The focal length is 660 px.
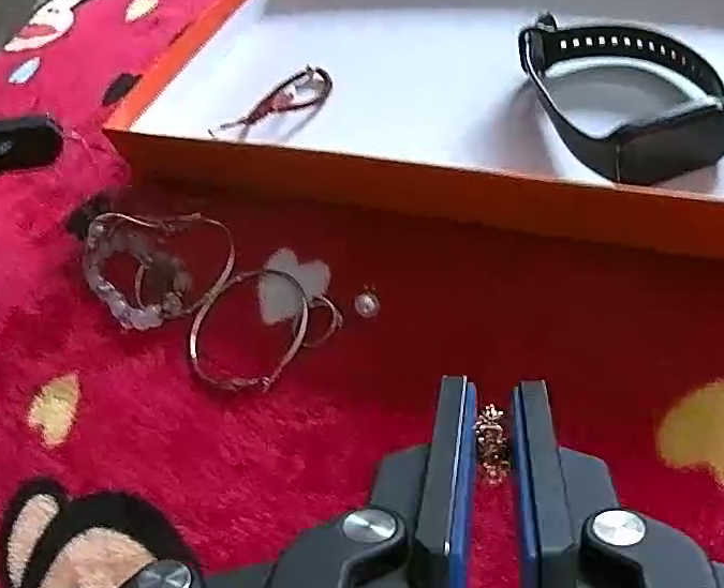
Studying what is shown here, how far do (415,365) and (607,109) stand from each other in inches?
4.94

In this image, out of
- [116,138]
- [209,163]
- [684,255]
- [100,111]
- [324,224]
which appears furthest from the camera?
[100,111]

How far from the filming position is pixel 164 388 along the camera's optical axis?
0.771ft

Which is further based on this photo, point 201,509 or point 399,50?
point 399,50

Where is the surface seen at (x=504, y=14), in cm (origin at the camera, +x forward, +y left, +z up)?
(29.3, -6.6, 13.5)

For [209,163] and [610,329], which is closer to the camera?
[610,329]

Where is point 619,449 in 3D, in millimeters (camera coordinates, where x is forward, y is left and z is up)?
(166, -68, -44)

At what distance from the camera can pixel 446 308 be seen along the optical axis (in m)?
0.213

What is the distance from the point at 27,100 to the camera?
17.35 inches

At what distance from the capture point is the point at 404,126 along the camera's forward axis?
0.268 metres

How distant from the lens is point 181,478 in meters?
0.210

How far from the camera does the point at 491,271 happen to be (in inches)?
8.43

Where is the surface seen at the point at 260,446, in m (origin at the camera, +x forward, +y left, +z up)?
(0.208, 0.034, -0.049)

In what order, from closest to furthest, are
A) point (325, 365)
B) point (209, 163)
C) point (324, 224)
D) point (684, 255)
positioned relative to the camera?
point (684, 255) < point (325, 365) < point (324, 224) < point (209, 163)

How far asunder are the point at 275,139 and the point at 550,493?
0.783ft

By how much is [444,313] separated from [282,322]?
0.192 ft

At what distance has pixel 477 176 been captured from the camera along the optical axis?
0.653ft

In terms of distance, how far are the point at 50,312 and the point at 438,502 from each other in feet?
0.828

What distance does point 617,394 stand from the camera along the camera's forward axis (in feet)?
0.574

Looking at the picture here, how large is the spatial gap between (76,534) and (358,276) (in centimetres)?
14.1

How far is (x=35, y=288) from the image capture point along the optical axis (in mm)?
299

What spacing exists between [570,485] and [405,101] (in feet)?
0.720

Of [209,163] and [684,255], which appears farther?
[209,163]
